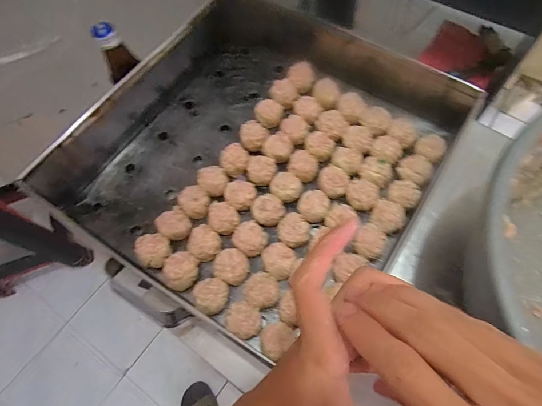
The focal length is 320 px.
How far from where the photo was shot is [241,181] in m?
0.436

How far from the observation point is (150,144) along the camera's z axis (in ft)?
1.578

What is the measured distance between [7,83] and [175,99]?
0.274 m

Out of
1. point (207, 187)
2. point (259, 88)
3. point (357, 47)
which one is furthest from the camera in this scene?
point (259, 88)

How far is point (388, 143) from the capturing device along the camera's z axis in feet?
1.413

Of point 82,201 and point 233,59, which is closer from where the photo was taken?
point 82,201

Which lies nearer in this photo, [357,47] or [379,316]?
[379,316]

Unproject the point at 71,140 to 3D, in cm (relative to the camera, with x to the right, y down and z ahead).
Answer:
(-22.5, -7.0, 39.7)

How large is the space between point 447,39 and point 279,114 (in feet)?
3.921

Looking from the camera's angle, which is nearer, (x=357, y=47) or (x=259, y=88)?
(x=357, y=47)

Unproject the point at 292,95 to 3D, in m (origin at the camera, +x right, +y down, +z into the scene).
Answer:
(0.034, -0.158, 0.485)

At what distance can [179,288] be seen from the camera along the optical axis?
37.9cm

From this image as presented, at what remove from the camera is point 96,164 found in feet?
1.474

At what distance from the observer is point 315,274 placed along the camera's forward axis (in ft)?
0.579

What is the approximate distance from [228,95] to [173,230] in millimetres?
242

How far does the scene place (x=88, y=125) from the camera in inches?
16.02

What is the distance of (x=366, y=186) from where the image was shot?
1.317 feet

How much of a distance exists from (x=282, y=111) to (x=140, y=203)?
0.238m

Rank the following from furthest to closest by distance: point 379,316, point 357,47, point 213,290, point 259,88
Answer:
point 259,88
point 357,47
point 213,290
point 379,316

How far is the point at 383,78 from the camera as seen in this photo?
0.488 metres

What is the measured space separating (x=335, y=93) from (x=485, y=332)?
1.290ft

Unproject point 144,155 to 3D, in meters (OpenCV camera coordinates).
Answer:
(-0.176, -0.065, 0.480)
